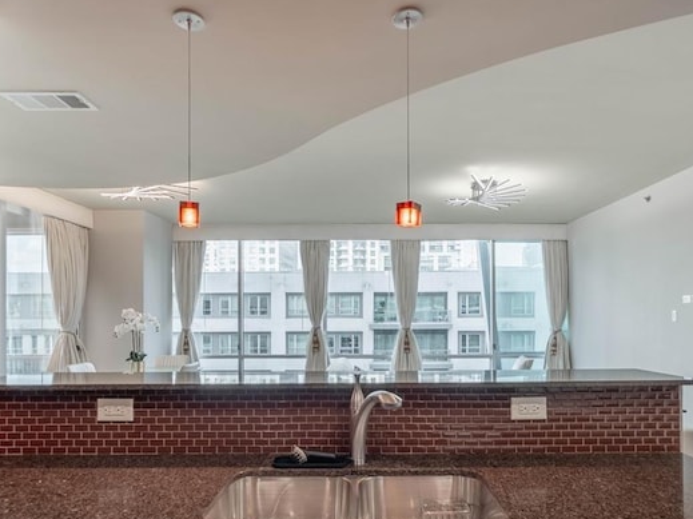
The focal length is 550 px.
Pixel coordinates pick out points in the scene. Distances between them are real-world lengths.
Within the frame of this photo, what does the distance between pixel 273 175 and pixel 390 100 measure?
2.65 meters

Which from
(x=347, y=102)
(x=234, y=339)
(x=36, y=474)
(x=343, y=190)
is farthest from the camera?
(x=234, y=339)

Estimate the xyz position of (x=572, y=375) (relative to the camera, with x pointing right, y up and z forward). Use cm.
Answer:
(80, -41, 191)

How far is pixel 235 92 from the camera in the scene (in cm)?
261

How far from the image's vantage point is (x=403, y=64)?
2.31 m

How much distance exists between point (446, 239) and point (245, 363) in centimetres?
350

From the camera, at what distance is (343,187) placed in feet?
18.5

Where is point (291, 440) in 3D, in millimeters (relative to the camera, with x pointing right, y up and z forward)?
(-179, -597, 1790)

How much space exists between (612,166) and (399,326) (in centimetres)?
398

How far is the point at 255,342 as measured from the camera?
8.12m

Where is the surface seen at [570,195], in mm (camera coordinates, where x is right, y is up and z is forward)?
(2512, 716, 6037)

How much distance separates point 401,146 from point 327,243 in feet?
13.3

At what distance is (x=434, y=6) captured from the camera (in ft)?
6.10

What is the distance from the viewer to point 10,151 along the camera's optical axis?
3523 millimetres

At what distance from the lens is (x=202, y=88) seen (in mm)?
2572

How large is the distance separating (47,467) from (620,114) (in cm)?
360

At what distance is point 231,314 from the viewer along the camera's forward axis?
320 inches

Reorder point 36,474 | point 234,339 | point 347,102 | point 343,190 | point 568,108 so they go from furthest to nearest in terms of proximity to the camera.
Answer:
point 234,339 → point 343,190 → point 568,108 → point 347,102 → point 36,474

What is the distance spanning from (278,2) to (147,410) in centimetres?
142

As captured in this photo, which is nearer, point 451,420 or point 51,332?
point 451,420

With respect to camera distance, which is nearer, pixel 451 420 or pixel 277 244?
pixel 451 420

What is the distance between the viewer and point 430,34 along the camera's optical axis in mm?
2048
